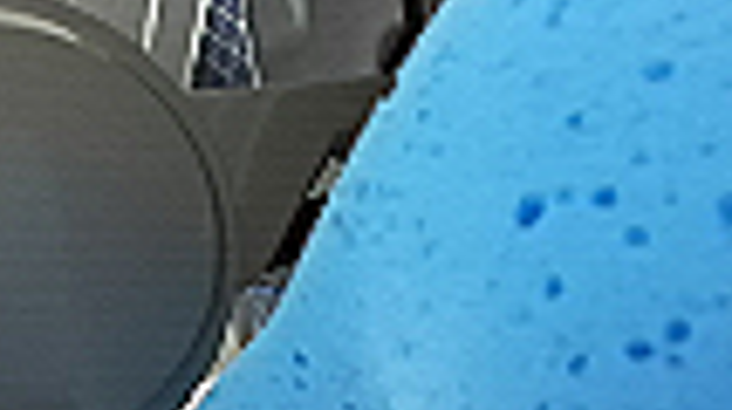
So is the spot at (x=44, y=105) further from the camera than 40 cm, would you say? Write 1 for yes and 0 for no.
0
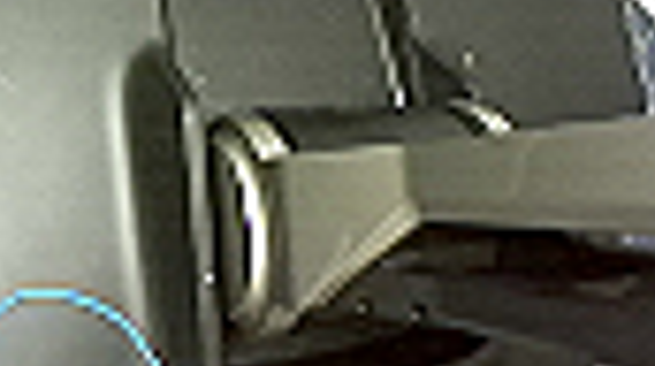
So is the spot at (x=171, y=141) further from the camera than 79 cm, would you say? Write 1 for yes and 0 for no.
0
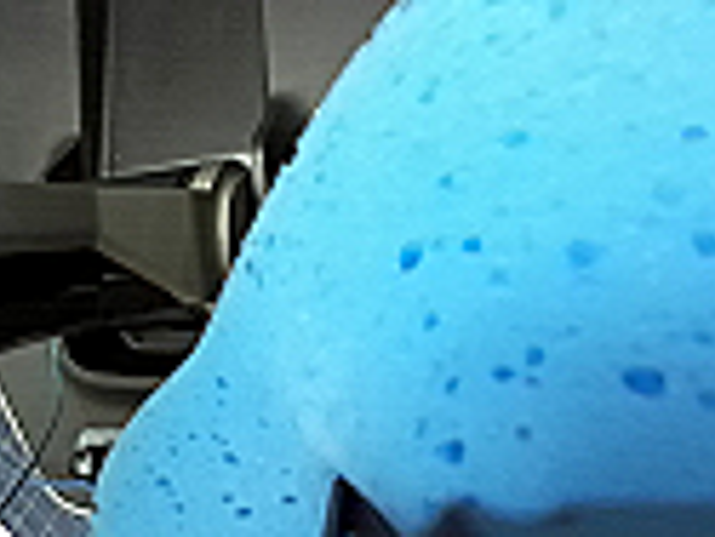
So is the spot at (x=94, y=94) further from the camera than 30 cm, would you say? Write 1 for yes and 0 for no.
1
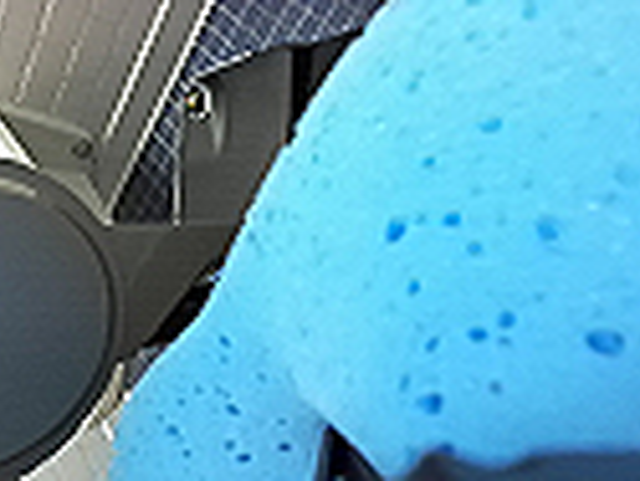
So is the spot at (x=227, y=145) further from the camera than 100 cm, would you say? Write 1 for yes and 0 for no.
0
